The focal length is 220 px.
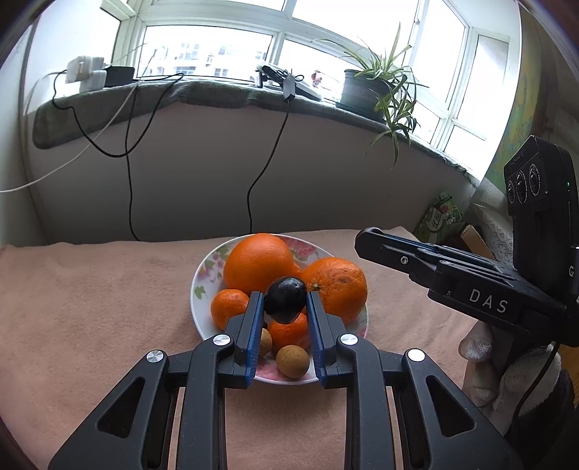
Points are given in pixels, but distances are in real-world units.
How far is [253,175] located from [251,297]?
0.33 metres

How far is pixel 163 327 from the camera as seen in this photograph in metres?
0.18

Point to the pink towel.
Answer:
(90,307)

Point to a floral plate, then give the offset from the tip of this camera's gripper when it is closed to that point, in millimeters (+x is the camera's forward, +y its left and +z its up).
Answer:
[202,286], offset (68, 78, -9)

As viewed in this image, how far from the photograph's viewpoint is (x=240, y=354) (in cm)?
7.4

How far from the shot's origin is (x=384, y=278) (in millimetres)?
311

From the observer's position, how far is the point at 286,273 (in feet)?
0.68

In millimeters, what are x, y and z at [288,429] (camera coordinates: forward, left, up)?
(134, -3, -156)

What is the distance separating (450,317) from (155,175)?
21.53 inches

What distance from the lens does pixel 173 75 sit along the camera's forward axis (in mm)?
297

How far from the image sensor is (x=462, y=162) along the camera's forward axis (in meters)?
1.44

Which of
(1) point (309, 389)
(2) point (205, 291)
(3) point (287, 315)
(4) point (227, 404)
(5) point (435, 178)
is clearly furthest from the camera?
(5) point (435, 178)

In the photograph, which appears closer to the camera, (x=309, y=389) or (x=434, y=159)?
(x=309, y=389)

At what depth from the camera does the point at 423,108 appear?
129.9 cm

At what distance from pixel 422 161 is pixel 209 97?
59.8 cm

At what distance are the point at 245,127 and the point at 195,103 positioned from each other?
3.75 inches

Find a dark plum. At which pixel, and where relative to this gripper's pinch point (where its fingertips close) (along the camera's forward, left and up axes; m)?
[285,299], offset (-0.017, -0.001, 0.004)

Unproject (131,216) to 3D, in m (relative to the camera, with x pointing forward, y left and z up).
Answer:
(0.347, 0.290, 0.046)

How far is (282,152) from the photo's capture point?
15.46 inches

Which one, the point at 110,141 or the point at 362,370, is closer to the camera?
the point at 362,370
